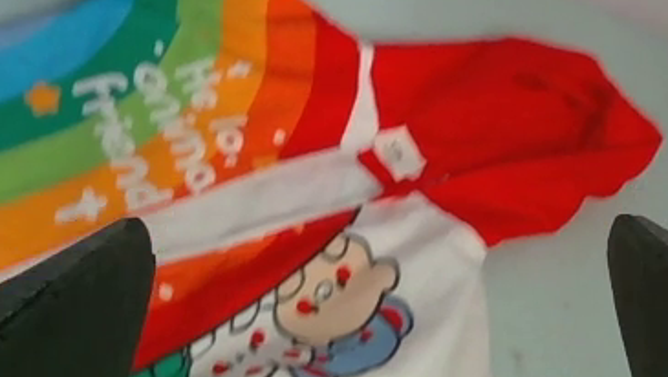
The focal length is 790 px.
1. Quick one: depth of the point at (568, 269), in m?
0.653 m.
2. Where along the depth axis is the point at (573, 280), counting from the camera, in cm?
65.0 cm.
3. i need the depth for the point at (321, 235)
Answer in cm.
56.6 cm.
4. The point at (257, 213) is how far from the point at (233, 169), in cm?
3.8 cm.
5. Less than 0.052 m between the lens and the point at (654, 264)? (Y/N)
N.
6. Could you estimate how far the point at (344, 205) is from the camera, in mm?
595 mm.
